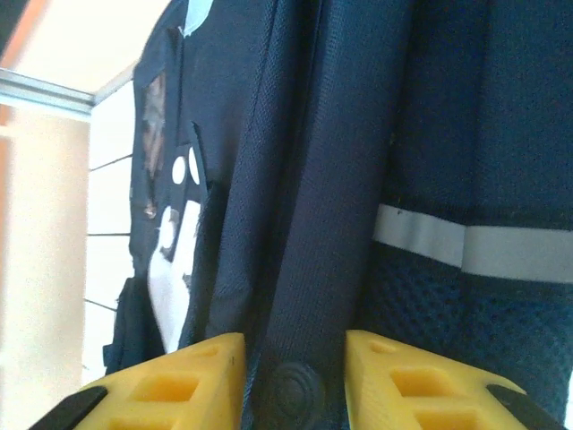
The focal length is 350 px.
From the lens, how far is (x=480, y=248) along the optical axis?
0.260 feet

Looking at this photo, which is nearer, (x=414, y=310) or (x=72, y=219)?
(x=414, y=310)

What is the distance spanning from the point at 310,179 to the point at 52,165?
64.3 cm

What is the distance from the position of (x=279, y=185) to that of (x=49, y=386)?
0.66 metres

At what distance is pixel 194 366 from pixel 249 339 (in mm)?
36

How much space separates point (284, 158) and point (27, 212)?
61.5 cm

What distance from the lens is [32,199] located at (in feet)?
1.85

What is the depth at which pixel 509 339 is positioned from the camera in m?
0.07

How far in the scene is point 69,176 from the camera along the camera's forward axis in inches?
23.61

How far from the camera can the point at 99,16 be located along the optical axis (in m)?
0.38

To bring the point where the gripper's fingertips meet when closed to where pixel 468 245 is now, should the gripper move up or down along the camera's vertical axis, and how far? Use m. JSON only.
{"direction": "up", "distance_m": 0.028}

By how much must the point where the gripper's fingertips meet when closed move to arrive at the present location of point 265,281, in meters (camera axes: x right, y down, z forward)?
(-0.008, -0.016, 0.012)

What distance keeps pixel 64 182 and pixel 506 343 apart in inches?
26.58

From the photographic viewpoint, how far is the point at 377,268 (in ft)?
0.31

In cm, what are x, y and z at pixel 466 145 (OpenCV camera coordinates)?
(4.4, -1.8, 8.6)

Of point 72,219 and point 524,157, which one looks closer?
point 524,157

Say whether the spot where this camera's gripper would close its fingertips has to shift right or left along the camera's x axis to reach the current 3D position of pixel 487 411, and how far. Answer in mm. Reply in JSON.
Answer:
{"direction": "right", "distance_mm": 30}

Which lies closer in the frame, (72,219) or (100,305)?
(100,305)

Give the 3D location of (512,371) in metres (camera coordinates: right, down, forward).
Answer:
(0.048, 0.032, 0.074)

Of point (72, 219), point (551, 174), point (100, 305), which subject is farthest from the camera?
point (72, 219)

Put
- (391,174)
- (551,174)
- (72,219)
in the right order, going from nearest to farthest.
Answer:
(551,174) < (391,174) < (72,219)

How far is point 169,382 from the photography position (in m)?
0.07

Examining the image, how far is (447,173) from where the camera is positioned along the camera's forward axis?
0.09m

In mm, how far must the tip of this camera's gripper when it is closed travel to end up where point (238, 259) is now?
29

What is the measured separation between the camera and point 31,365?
55.3cm

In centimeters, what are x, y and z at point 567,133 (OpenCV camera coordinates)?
(5.7, -1.7, 7.1)

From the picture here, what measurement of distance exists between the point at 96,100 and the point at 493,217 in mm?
612
